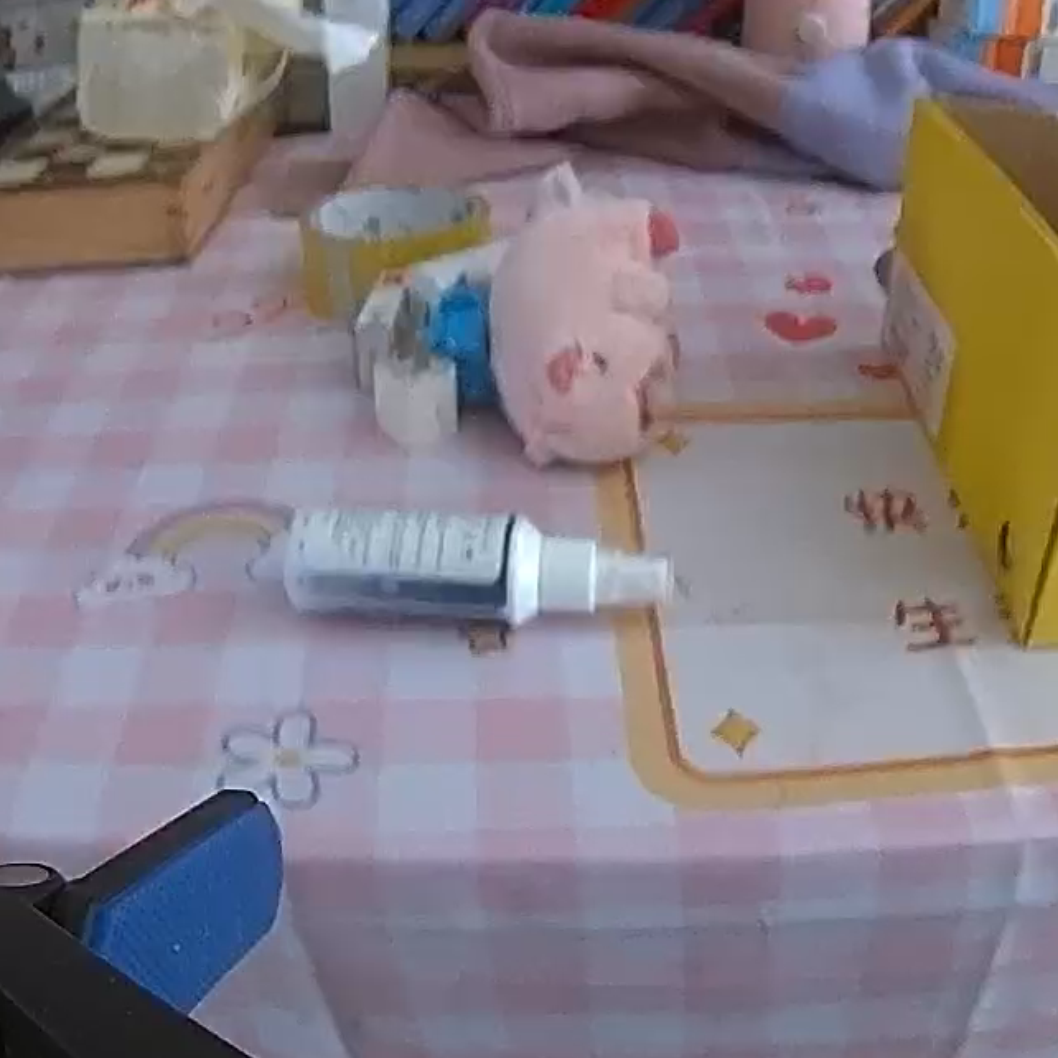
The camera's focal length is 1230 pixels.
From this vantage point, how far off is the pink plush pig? Close to 44.1 centimetres.
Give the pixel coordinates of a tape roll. (393, 239)
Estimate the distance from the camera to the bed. This photo doesn't show any bed.
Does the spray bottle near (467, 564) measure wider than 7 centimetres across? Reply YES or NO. NO
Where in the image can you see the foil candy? The camera can't see the foil candy from here.
